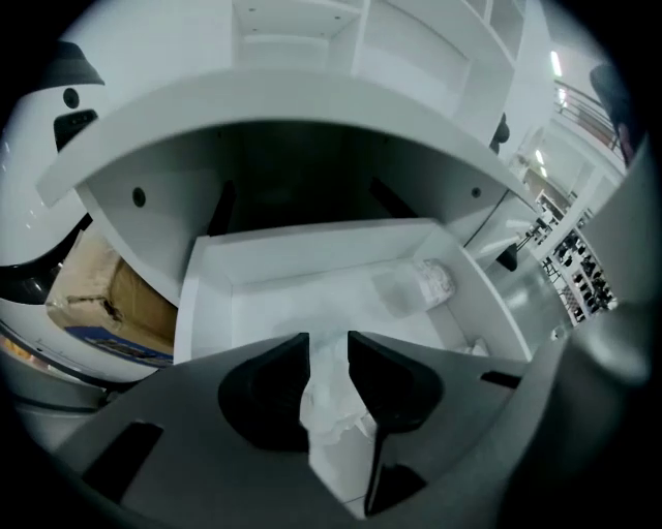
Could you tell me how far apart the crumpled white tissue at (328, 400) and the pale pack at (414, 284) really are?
17.1 cm
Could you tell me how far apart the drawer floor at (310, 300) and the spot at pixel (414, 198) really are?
26.4 cm
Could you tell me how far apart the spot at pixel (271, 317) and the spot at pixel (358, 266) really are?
14.2 cm
